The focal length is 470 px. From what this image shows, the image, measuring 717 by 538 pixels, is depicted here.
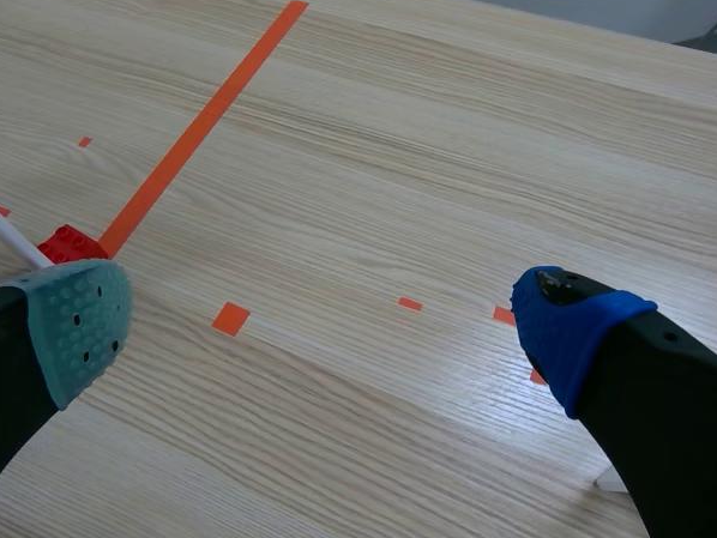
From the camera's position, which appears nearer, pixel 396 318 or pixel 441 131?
pixel 396 318

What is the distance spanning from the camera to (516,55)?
423mm

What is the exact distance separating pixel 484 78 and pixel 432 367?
26.6cm

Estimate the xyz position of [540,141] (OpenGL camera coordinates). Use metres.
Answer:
(0.147, 0.103, -0.377)

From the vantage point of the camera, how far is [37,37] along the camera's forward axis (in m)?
0.46

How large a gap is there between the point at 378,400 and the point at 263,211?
163mm

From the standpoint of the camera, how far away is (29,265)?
1.097 ft

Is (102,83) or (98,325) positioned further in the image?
(102,83)

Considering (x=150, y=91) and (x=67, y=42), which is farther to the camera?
(x=67, y=42)

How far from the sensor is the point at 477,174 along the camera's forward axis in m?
0.36

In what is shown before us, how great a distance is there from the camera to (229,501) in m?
0.26

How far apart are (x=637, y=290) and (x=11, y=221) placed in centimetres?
46.0

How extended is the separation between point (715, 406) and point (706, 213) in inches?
13.91

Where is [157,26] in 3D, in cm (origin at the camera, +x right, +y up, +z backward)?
(-19.8, 23.9, -45.8)

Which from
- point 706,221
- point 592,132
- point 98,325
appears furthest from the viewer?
point 592,132

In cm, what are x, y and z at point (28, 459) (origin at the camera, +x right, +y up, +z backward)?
(-19.6, -11.3, -27.8)

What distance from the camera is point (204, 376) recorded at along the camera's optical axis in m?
0.30

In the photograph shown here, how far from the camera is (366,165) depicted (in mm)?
370

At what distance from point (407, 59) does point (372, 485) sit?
0.35 m

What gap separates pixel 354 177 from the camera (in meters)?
0.36

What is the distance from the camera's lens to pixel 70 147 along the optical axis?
389 mm

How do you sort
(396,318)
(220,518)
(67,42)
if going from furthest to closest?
(67,42)
(396,318)
(220,518)

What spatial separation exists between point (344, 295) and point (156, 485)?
160 mm
